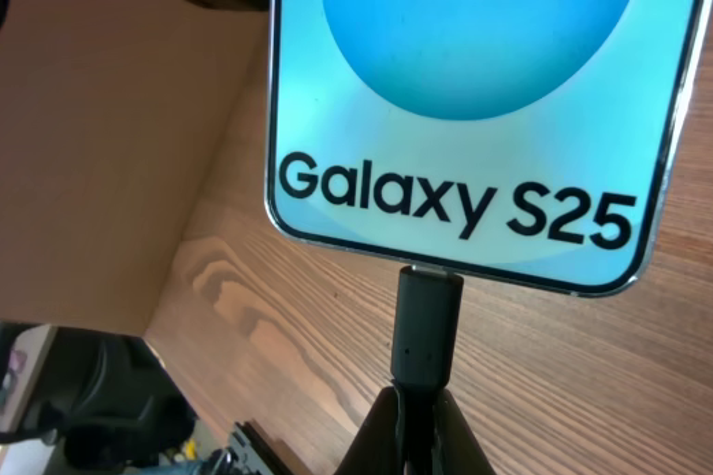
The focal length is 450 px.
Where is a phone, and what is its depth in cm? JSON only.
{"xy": [478, 117], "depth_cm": 6.8}
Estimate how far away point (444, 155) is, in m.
0.07
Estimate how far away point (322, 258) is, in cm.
55.2
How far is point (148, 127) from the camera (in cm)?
74.2
